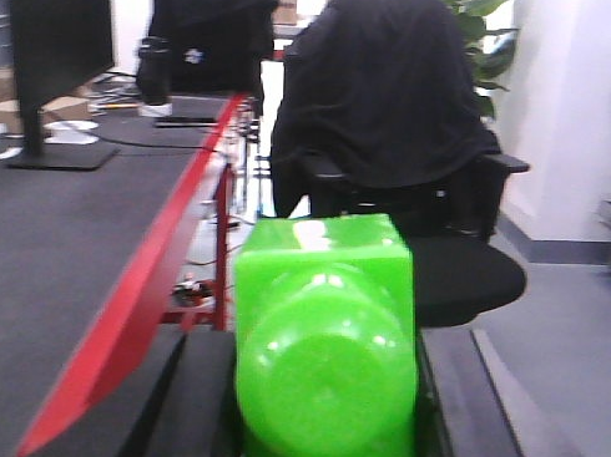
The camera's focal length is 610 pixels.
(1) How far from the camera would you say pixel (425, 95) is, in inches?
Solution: about 71.0 in
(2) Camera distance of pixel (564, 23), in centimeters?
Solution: about 238.1 cm
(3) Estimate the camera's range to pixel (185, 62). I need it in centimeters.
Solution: about 205.5 cm
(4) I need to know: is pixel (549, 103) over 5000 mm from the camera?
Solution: no
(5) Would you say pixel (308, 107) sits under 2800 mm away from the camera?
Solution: yes
